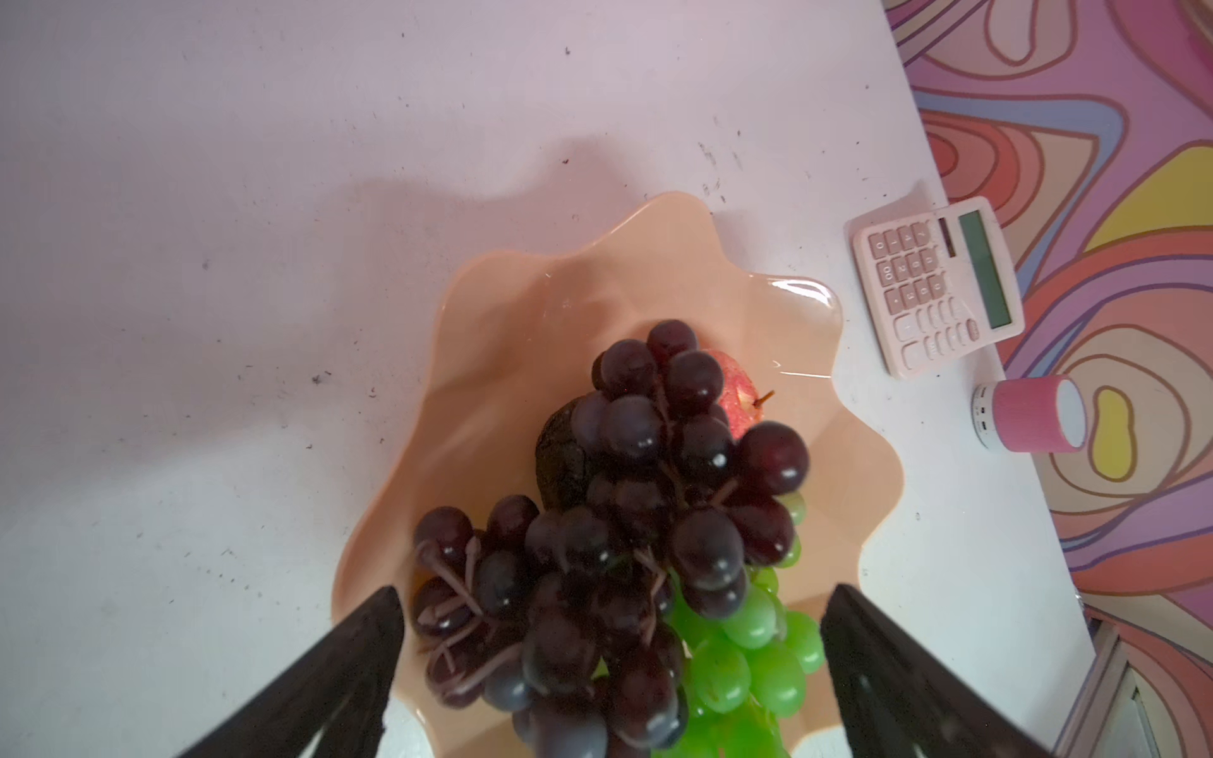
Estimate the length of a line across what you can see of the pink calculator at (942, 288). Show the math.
Actual size ≈ 11.9 cm
Opposite edges: (920, 215), (962, 355)
Size in pixels = √((962 - 920)² + (355 - 215)²) = 146 px
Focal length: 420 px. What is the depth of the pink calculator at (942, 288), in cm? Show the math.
Depth = focal length · actual size / size in pixels = 420 · 11.9 / 146 = 34.2 cm
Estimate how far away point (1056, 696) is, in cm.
39.3
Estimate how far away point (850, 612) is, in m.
0.083
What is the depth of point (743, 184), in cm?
30.4
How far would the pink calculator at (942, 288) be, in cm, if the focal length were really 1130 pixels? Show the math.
Depth = focal length · actual size / size in pixels = 1130 · 11.9 / 146 = 92.1 cm
